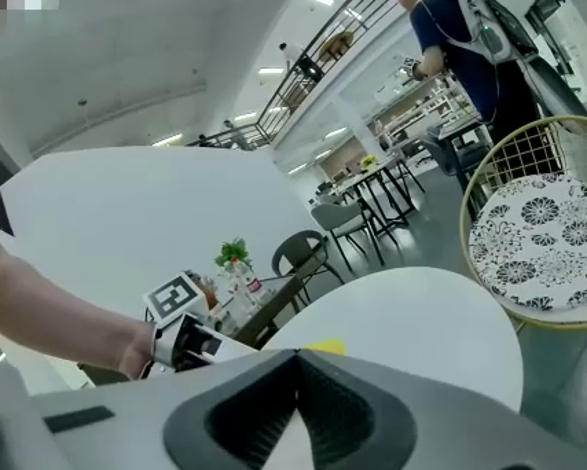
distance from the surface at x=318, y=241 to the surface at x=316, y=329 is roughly 1.57 m
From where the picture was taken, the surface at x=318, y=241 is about 1.98 m away.
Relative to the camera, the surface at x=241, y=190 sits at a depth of 3.19 m.
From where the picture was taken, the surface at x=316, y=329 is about 0.44 m away.
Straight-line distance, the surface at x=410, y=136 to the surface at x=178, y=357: 4.68 m.
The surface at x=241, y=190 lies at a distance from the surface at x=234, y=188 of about 0.11 m.
